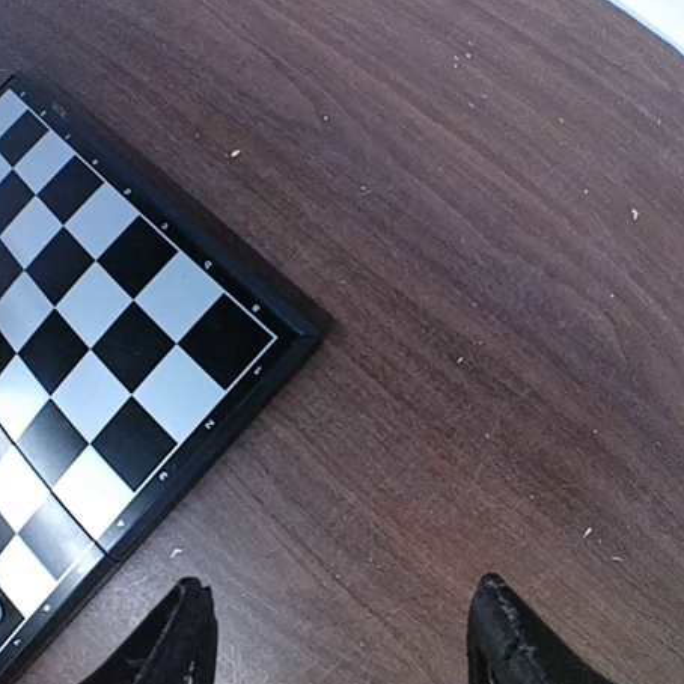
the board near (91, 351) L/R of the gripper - left
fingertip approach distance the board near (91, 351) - 5.4 inches
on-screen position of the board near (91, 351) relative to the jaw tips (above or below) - above
